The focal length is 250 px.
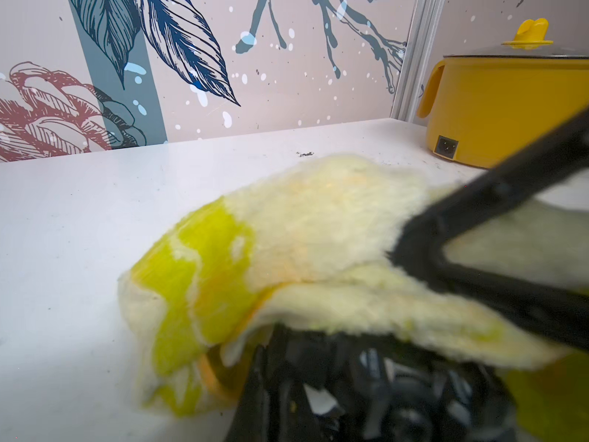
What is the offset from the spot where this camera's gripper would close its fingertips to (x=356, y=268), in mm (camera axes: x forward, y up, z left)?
(-18, 35, -28)

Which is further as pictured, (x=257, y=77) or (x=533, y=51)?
(x=257, y=77)

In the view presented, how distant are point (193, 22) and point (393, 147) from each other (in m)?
0.377

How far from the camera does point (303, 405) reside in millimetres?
68

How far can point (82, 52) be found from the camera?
1.046 ft

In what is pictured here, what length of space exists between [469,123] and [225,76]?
1.261 feet

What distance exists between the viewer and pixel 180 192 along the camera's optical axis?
262 mm

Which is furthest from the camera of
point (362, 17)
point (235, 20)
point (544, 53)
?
point (362, 17)

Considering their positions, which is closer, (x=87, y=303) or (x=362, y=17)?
(x=87, y=303)

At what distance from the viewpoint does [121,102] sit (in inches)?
14.39

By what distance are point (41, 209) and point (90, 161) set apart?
128 mm

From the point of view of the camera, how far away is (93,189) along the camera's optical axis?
9.95 inches

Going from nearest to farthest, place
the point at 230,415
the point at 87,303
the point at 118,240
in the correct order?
1. the point at 230,415
2. the point at 87,303
3. the point at 118,240

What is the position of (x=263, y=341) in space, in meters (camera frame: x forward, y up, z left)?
(0.093, -0.042, 0.012)

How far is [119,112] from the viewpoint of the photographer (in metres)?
0.370

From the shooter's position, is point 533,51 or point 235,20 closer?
point 533,51

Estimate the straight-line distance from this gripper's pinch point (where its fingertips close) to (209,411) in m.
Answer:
0.042

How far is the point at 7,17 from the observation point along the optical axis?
269mm

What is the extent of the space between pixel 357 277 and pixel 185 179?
0.267 m

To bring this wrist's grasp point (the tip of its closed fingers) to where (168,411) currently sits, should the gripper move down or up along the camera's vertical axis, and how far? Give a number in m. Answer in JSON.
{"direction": "down", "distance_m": 0.029}

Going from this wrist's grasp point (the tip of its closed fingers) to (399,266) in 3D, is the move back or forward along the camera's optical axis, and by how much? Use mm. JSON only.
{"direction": "back", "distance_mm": 19}

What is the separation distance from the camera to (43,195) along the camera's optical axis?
0.774ft

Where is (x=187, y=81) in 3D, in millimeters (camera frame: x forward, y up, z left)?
(403, 224, 185)

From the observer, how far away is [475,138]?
1.139 feet

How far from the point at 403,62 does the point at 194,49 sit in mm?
495

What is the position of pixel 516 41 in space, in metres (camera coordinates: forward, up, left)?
(0.335, 0.212, -0.276)

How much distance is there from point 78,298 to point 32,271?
5.1 cm
